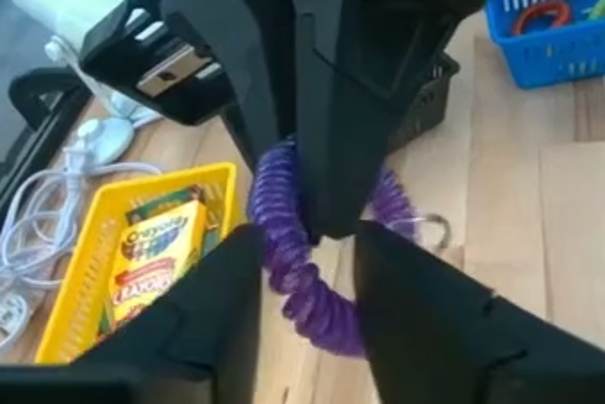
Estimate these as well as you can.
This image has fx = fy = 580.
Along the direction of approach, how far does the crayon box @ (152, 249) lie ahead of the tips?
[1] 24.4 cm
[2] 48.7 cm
1
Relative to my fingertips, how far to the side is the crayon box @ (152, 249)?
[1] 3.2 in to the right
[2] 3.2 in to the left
2
